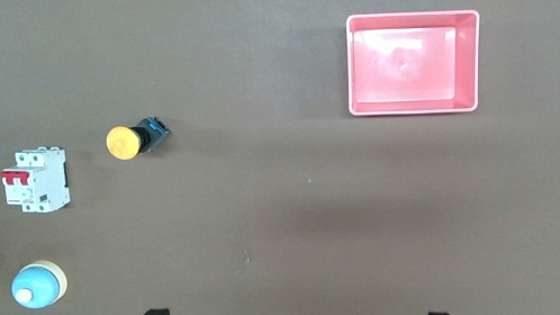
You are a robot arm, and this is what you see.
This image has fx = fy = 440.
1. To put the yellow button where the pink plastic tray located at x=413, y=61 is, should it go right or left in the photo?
Right.
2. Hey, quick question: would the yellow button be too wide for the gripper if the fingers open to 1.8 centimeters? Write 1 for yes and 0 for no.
1
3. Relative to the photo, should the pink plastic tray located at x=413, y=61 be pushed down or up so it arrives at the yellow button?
Down.
